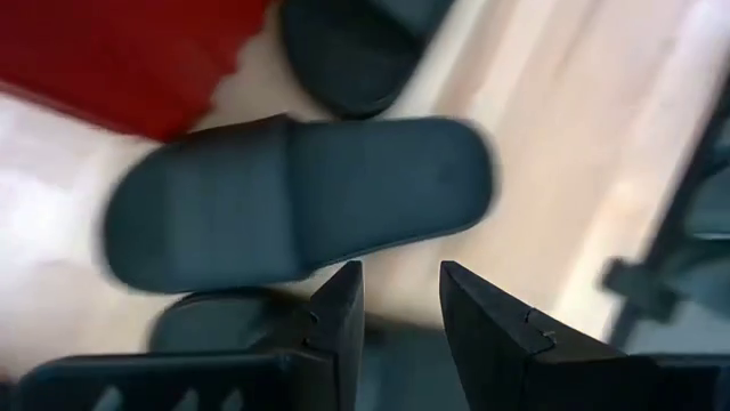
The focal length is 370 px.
[request] How far are the pincers' tips from the black slide near (277, 195), in inches? No need to be exact. Digits only.
[reply] 4
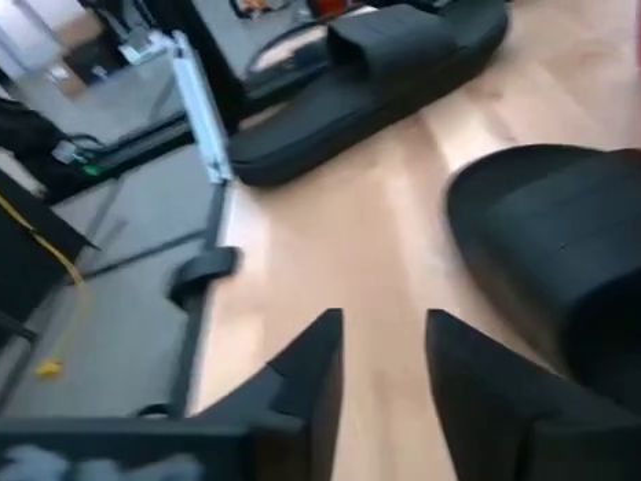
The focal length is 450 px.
[request] How far are the pincers' tips from the black slide near (407, 52), in inches? No need to be exact. Digits only.
[reply] 11
